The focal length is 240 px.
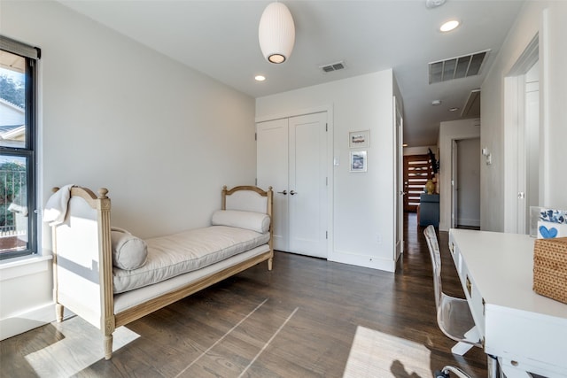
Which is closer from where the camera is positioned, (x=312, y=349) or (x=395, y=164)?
(x=312, y=349)

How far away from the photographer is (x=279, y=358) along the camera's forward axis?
144cm

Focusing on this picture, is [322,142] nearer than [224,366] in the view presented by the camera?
No

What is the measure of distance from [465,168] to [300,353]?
660 cm

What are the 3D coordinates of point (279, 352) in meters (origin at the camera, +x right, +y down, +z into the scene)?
(-0.03, 1.03, 1.49)

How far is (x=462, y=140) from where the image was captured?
5816 mm

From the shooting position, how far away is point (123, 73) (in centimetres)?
224

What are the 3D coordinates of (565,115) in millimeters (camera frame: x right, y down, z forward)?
(1537, -401, 1285)

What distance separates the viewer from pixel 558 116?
1357 millimetres

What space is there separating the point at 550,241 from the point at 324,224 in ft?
8.90

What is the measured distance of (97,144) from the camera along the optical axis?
6.79 feet

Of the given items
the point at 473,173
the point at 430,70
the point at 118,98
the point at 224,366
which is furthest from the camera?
the point at 473,173

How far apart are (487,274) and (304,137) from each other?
2915 mm

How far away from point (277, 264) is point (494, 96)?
3311 millimetres

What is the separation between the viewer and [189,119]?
285 cm

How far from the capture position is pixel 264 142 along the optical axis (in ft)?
12.8

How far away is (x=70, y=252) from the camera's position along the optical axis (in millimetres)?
1637

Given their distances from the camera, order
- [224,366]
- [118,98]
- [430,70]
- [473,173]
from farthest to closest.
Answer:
[473,173] → [430,70] → [118,98] → [224,366]

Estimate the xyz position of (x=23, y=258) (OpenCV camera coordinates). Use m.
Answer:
(-1.88, 0.50, 1.71)

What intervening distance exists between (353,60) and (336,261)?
2.54 meters

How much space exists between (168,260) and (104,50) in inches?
77.2

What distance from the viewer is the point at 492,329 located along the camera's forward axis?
66 centimetres

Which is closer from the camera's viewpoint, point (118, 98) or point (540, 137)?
point (540, 137)
